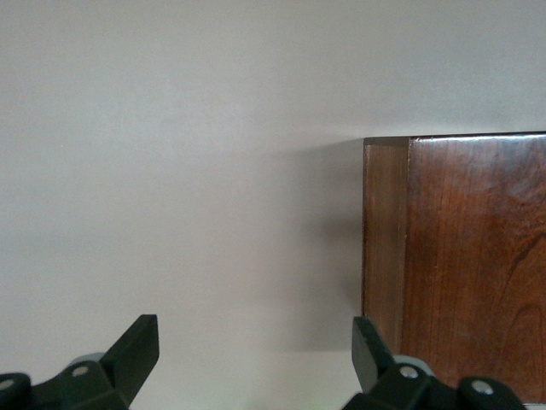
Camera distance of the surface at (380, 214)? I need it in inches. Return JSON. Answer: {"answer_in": 19.0}
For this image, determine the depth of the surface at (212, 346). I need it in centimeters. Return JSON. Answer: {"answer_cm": 65.6}
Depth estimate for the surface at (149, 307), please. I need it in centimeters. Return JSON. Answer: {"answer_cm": 64.2}
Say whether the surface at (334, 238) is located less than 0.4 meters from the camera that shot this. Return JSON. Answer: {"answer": false}
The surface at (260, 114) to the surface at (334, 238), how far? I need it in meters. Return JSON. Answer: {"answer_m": 0.258}
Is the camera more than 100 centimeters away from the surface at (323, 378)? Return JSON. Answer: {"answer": false}
